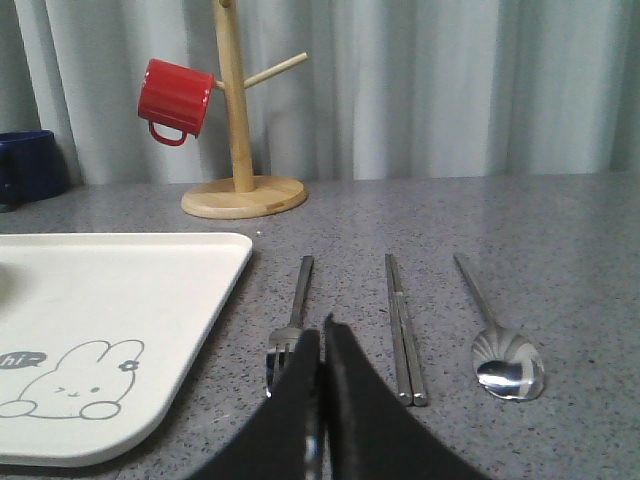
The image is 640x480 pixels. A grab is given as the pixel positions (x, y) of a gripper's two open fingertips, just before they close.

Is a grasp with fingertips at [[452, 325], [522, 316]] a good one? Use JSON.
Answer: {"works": true}

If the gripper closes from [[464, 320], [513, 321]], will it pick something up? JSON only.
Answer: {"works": true}

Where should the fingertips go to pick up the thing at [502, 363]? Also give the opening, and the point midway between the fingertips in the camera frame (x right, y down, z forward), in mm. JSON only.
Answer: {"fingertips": [[465, 322], [511, 319]], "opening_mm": 30, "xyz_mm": [110, 60, 318]}

